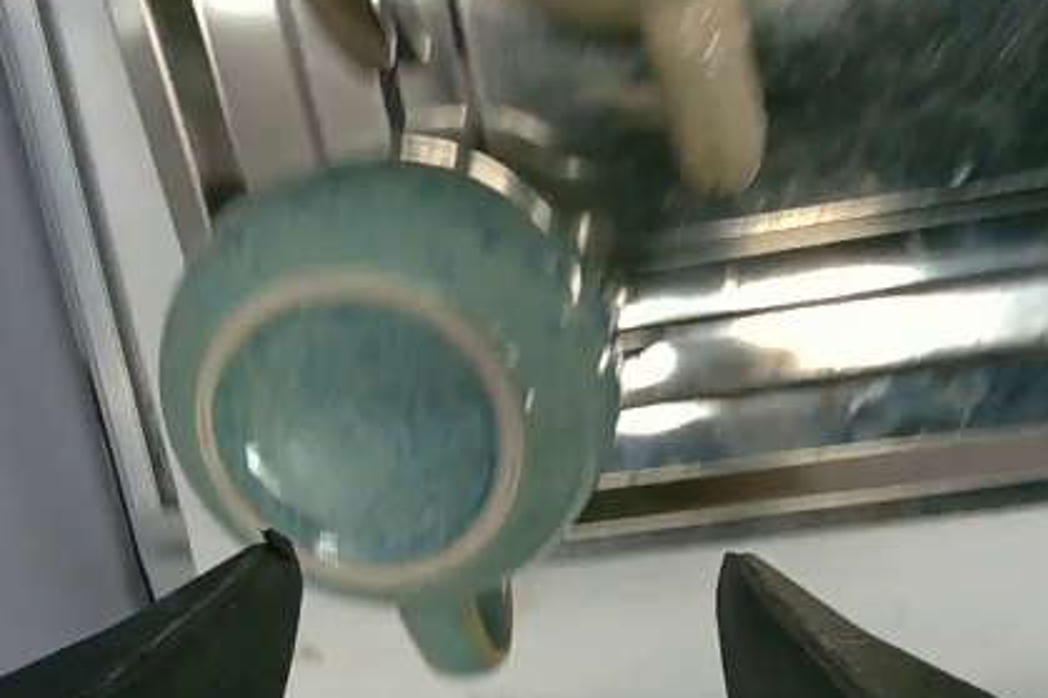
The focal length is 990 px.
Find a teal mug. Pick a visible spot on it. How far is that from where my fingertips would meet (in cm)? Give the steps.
Where the fingertips would meet: at (502, 572), depth ≈ 14.9 cm
Teal mug: at (388, 386), depth ≈ 20.1 cm
Forward = object depth - fingertip depth = 20.1 - 14.9 = 5.2 cm
Right of the fingertips ≈ -2.5 cm
Down from the fingertips ≈ -3.2 cm
Straight-line distance = √(forward² + right² + down²) = √(5.2² + (-2.5)² + (-3.2)²) = 6.6 cm
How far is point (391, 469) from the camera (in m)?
0.21
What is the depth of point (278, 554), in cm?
14.0
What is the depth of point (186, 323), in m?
0.21
